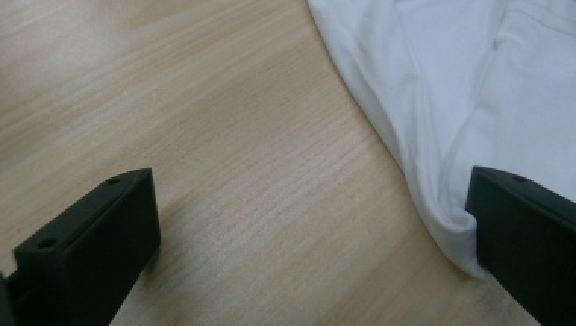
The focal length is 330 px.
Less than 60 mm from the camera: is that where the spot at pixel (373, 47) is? nope
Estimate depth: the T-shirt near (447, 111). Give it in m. Somewhere near 0.110 m.
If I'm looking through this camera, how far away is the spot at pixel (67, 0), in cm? Somewhere near 14.9 cm.
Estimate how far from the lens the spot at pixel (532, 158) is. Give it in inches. Estimated at 4.0 in.
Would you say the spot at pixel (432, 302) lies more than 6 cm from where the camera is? yep
